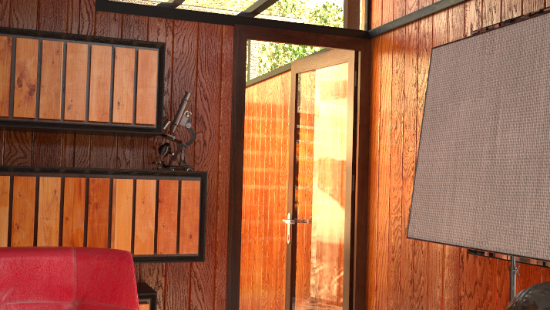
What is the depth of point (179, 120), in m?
2.936
